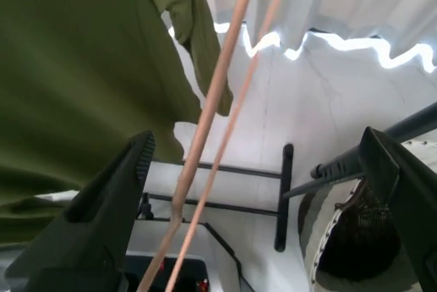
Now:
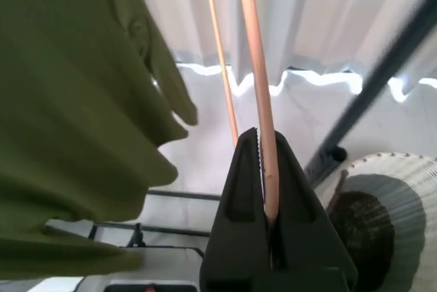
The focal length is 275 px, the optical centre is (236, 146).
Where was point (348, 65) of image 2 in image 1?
[377, 30]
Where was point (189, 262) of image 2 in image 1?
[198, 238]
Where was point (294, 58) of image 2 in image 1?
[318, 19]
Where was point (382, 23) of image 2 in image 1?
out of view
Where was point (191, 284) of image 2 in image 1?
[201, 259]
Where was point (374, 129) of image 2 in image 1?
[396, 103]
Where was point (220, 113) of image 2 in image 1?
[232, 78]
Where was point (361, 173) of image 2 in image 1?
hidden
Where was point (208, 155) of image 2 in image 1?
[218, 122]
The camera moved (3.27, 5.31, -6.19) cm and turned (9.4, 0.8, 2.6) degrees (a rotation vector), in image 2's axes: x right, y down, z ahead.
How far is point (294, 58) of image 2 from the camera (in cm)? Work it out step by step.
Match in image 1: (318, 19)
Lens distortion: small
With the camera's turn undone = (318, 19) rotated by (-9.4, -0.8, -2.6) degrees = (305, 67)
Disparity in x = 305 - 294 = 11 px
Pixels from centre = 305 - 236 = 69 px
Depth = (focal length × move right - pixels from centre × move ahead) / disparity = (275 × 3.27 - 69 × (-6.19)) / 11 = (899.25 - (-427.11)) / 11 = 1326.36 / 11 = 120.6 cm
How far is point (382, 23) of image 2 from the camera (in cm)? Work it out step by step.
Match in image 1: out of view, so can't triangulate
Depth ≈ 100.1 cm
